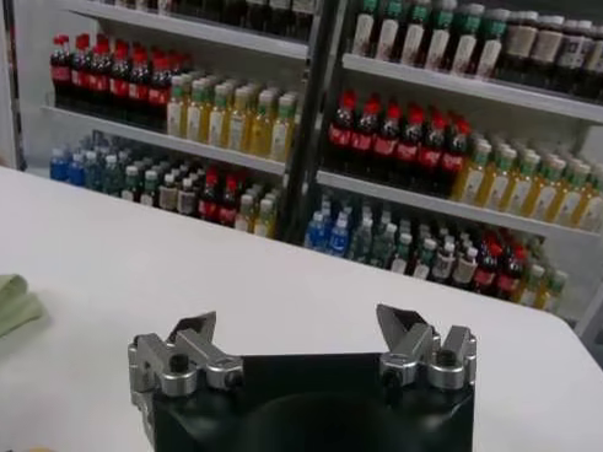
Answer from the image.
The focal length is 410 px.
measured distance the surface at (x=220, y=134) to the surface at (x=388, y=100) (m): 0.61
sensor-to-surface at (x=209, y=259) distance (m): 0.55
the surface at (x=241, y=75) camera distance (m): 1.55
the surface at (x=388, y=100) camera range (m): 1.46
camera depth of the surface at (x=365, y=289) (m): 0.57
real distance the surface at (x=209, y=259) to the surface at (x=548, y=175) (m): 1.13
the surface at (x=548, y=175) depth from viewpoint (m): 1.25
